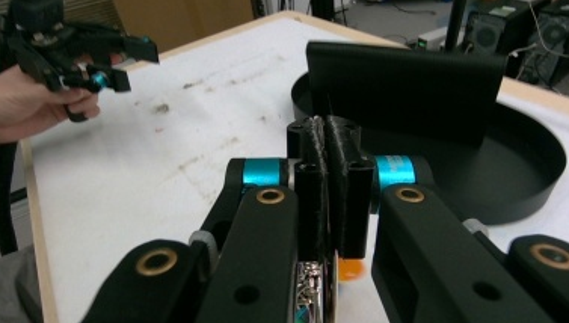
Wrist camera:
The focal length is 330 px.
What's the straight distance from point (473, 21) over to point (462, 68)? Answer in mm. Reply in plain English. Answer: Between point (473, 21) and point (462, 68), the distance is 1373 millimeters.
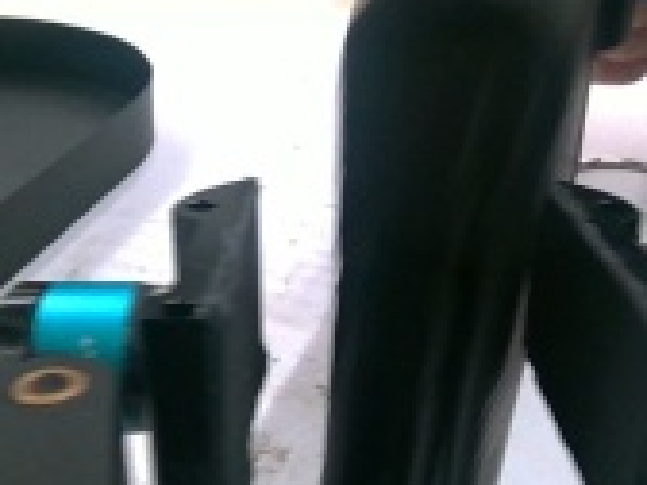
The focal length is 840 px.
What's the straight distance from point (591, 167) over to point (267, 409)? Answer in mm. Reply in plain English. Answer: Between point (591, 167) and point (267, 409), the distance is 224 millimeters.
